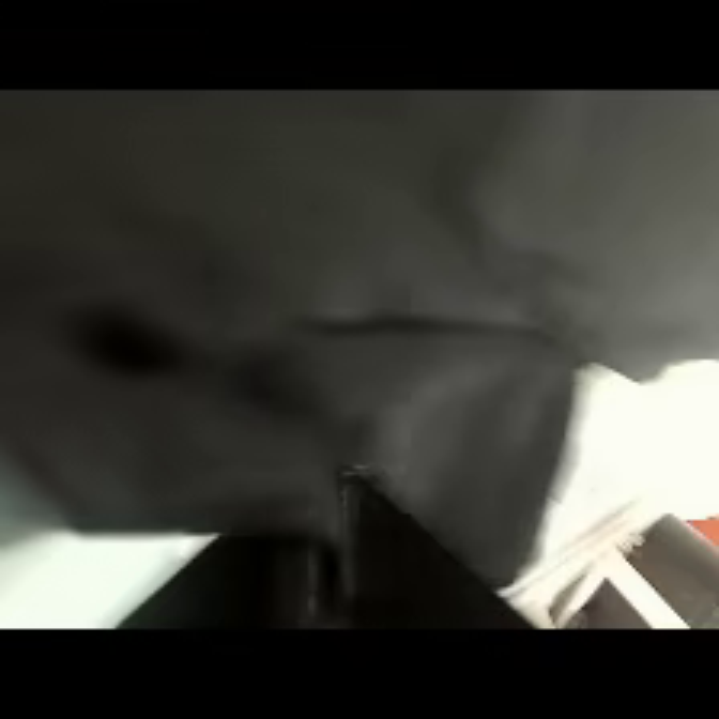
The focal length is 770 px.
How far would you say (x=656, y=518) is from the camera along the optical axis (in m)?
0.66
